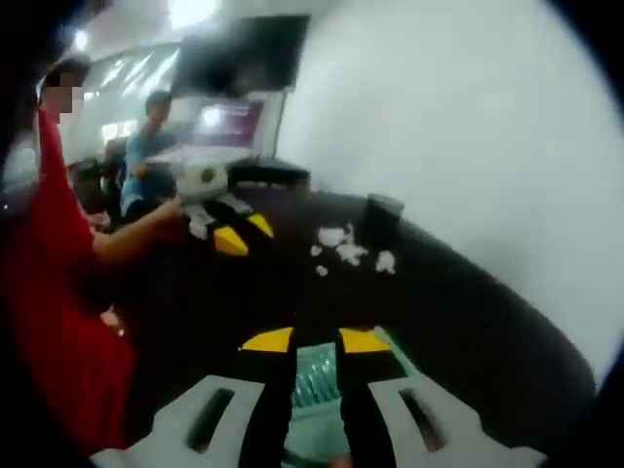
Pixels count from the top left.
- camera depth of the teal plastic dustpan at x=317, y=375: 145 mm
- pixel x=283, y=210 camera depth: 542 mm
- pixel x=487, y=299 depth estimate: 283 mm
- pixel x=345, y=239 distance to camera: 427 mm
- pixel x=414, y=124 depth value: 609 mm
